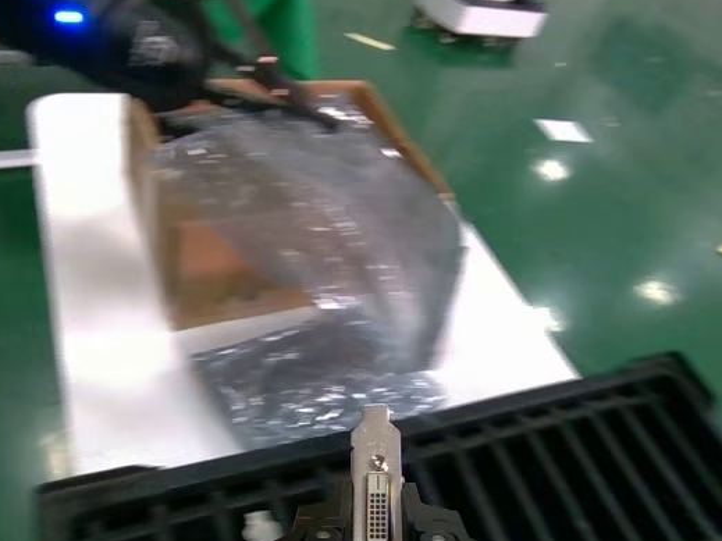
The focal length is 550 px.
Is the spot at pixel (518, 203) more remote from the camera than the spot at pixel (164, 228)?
yes

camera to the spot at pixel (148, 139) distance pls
1.9 ft

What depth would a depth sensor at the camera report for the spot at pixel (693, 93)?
12.8 ft

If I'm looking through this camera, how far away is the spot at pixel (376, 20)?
10.6 ft

